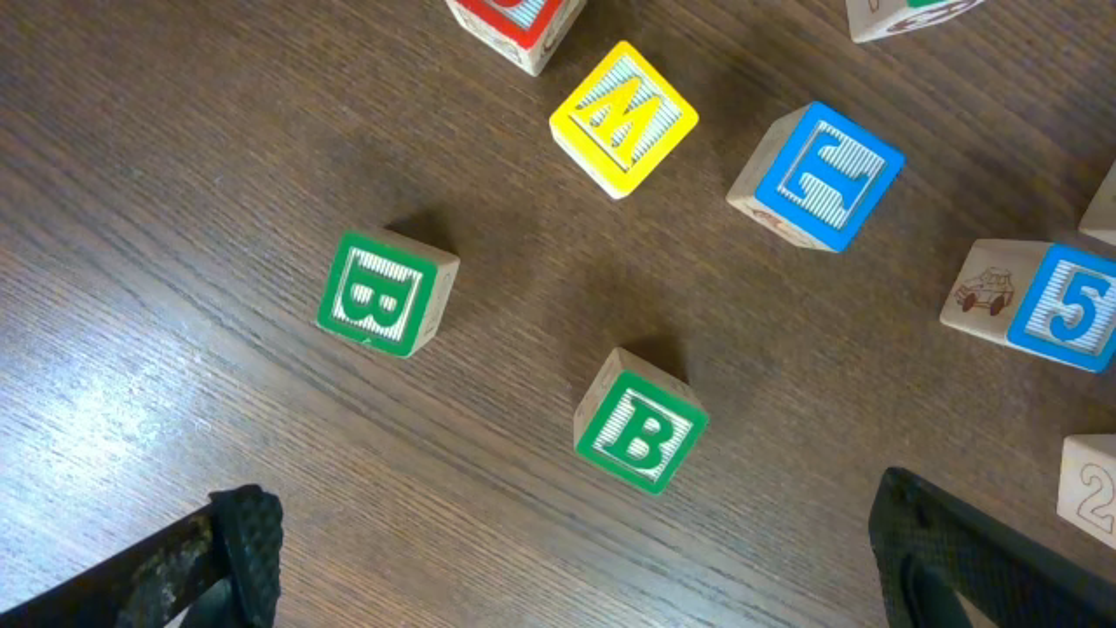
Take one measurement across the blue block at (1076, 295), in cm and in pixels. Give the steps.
Physical size ≈ 2.9 cm
Edge pixels: (1056, 358), (1089, 255)
Apparent size = √((1089 - 1056)² + (358 - 255)²) = 108 px
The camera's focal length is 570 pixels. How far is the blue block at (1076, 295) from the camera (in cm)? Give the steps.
Depth = focal length × physical size / apparent size = 570 × 2.9 / 108 = 15.3 cm
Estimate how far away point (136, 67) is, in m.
0.19
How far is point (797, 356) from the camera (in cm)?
19.3
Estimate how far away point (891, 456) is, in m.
0.20
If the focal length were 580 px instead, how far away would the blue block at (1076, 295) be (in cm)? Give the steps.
Depth = focal length × physical size / apparent size = 580 × 2.9 / 108 = 15.6 cm
